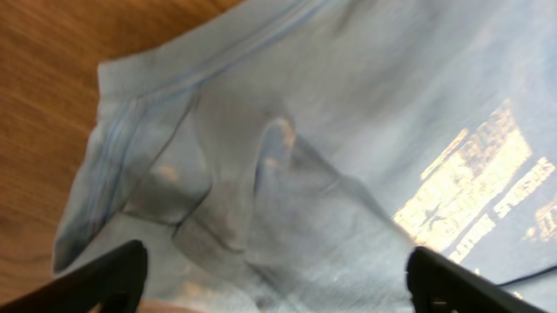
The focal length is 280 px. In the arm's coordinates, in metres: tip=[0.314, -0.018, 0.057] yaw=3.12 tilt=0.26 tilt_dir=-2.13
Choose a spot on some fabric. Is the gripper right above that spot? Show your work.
Fabric: at (324, 136)
Going straight down, the gripper lands at: (262, 189)
Error right in the image ≈ 0.034 m
Error up in the image ≈ 0.030 m
Image right, in the arm's axes = (cos(yaw), sin(yaw)) = (cos(3.12), sin(3.12)) = (-1.000, 0.022)
Image up, in the arm's axes = (-sin(yaw), cos(yaw)) = (-0.022, -1.000)
Move = error right × image right + error up × image up = 0.034 × (-1.000, 0.022) + 0.030 × (-0.022, -1.000) = (-0.035, -0.029) m
New position = tip + move = (0.314, -0.018) + (-0.035, -0.029) = (0.279, -0.047) m
Length of the move = √((-0.035)² + (-0.029)²) = 0.045 m
Lined up (within 0.02 m)? 0.045 ≥ 0.02, so no
